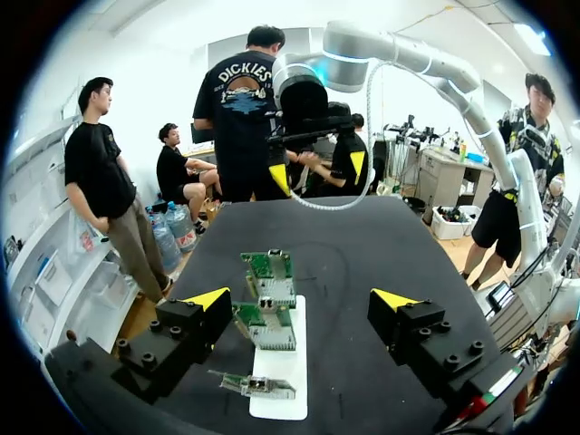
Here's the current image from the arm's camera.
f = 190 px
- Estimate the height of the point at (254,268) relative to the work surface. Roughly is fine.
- roughly 0.13 m
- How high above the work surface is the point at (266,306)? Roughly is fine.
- roughly 0.15 m
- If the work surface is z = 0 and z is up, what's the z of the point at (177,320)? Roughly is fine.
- roughly 0.24 m
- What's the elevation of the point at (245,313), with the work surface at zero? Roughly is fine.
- roughly 0.14 m
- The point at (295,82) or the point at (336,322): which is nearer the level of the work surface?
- the point at (336,322)
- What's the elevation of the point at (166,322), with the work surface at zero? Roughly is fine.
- roughly 0.24 m
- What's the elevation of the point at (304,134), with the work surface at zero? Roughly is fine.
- roughly 0.27 m
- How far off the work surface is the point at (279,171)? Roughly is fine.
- roughly 0.23 m
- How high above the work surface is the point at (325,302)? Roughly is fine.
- roughly 0.00 m
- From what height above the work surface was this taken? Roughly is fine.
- roughly 0.31 m
